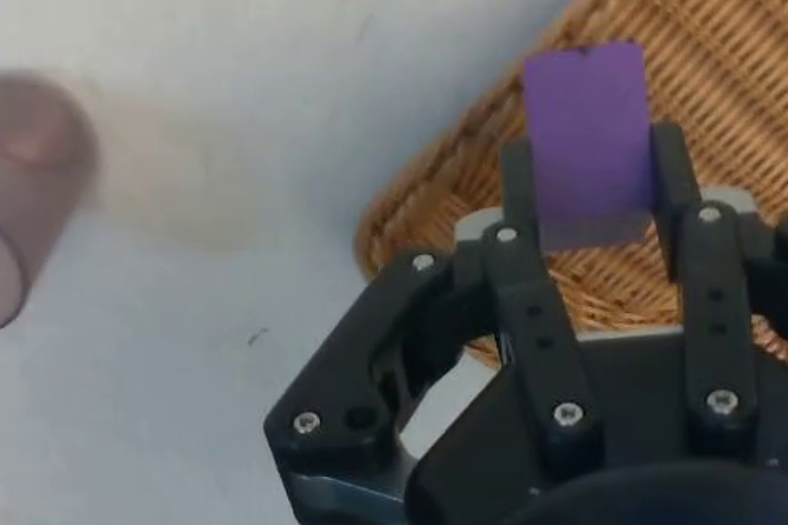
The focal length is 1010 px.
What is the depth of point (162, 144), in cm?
43.7
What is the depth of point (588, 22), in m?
0.32
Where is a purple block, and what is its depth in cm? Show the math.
Location: (587, 105)
Edge pixels: (580, 51), (602, 243)
Apparent size = sqrt((602 - 580)**2 + (243 - 51)**2) = 193 px
Actual size ~ 4.1 cm
Distance from the camera = focal length * actual size / apparent size = 1010 * 4.1 / 193 = 21.5 cm
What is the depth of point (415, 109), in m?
0.42
